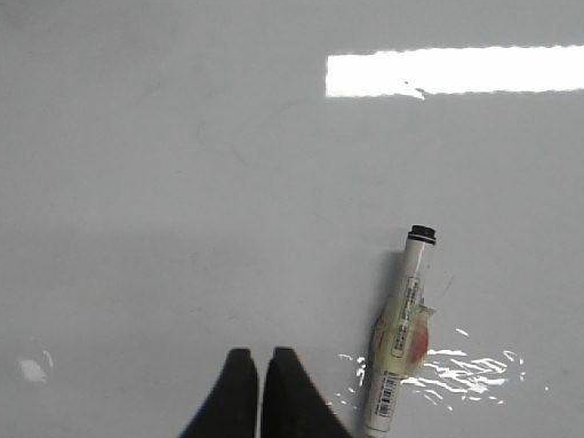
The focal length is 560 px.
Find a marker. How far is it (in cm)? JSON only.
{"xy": [393, 345], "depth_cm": 30.4}
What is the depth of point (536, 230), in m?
0.334
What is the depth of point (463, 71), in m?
0.345
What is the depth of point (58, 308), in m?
0.338
